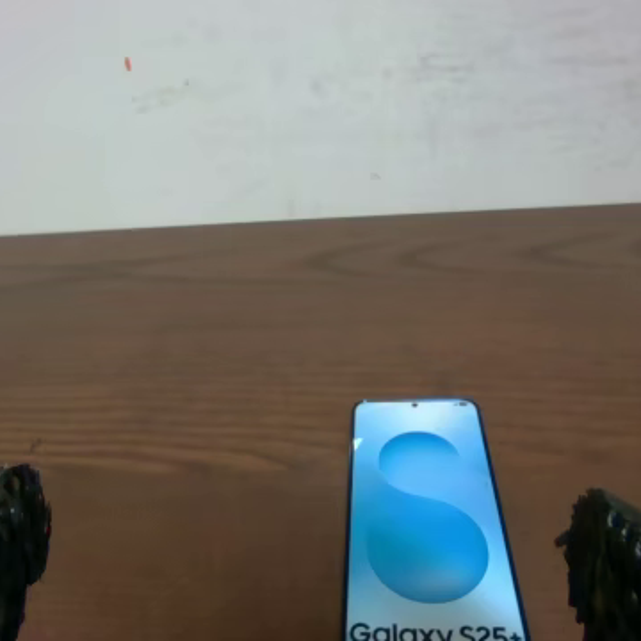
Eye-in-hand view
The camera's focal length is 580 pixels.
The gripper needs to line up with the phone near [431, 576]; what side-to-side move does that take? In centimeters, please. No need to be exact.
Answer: 6 cm to the right
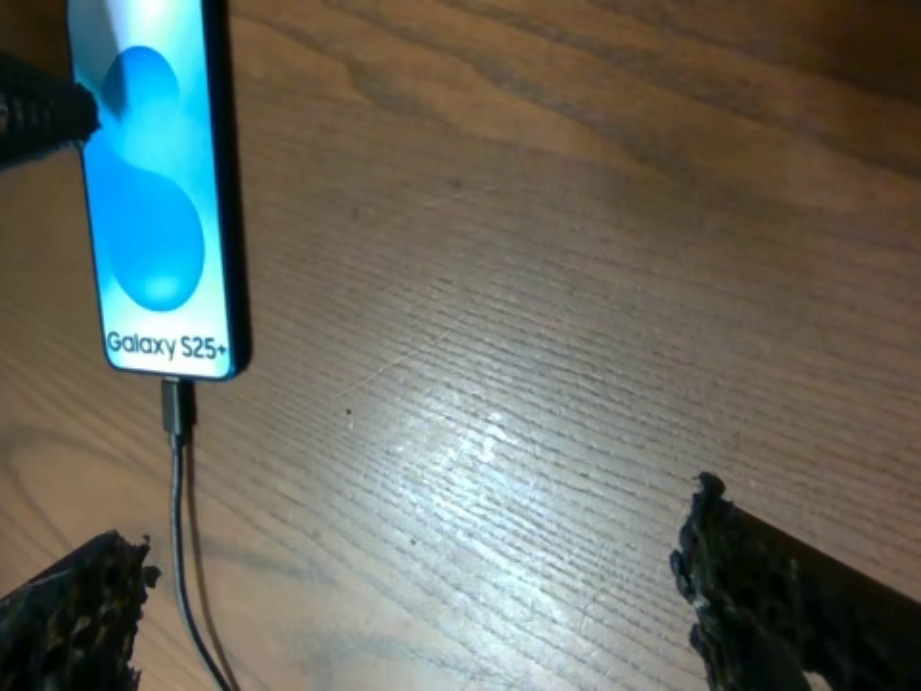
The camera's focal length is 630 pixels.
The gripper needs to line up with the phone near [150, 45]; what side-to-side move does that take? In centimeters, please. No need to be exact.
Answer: 9 cm to the left
